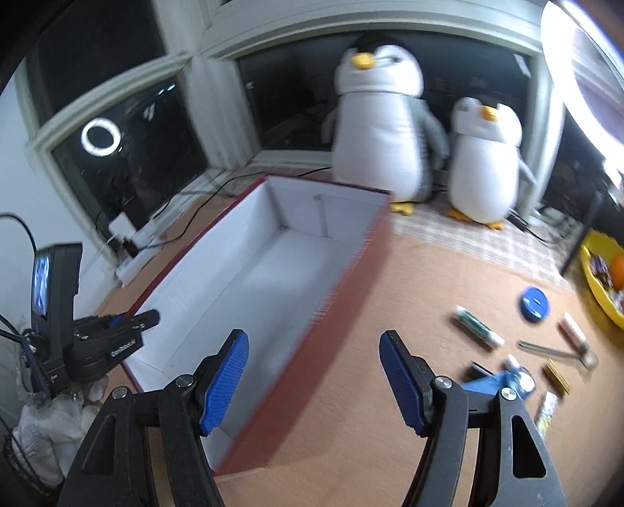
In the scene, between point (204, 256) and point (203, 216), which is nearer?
point (204, 256)

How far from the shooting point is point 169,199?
51.2 cm

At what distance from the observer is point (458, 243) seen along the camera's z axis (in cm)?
31.5

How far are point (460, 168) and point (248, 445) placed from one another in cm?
41.5

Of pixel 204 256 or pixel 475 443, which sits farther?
pixel 204 256

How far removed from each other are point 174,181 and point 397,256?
56.6 cm

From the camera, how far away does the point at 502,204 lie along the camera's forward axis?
0.28m

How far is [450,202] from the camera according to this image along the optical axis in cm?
37.8

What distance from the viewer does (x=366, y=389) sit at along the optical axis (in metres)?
0.22

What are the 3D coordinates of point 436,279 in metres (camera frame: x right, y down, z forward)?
(0.160, 0.011, 0.282)

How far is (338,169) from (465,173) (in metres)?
0.21

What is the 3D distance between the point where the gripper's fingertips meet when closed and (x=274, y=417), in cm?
8.2

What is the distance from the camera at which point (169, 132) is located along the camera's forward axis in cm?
45.0

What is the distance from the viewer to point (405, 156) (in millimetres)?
310

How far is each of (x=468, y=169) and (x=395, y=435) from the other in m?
0.35

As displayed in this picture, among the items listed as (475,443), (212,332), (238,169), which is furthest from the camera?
(238,169)

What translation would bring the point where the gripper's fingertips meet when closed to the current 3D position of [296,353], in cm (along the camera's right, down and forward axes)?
(-1.2, 1.7, 2.1)

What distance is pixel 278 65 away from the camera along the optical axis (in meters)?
0.48

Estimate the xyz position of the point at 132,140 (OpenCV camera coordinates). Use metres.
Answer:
(-0.418, -0.301, 0.376)

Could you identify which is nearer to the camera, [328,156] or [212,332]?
[212,332]

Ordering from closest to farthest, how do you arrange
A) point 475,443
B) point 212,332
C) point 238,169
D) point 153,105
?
1. point 475,443
2. point 212,332
3. point 153,105
4. point 238,169

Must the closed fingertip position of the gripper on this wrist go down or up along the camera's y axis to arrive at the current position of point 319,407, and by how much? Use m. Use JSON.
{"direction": "down", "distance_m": 0.100}

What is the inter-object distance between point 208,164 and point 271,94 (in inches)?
10.51

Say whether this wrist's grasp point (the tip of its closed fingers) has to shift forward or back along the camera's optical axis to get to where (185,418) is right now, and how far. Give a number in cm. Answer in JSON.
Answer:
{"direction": "back", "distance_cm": 7.5}

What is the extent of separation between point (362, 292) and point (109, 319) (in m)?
0.28

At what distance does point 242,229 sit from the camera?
1.058 feet

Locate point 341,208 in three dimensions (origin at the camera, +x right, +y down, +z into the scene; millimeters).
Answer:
(36, -81, 304)
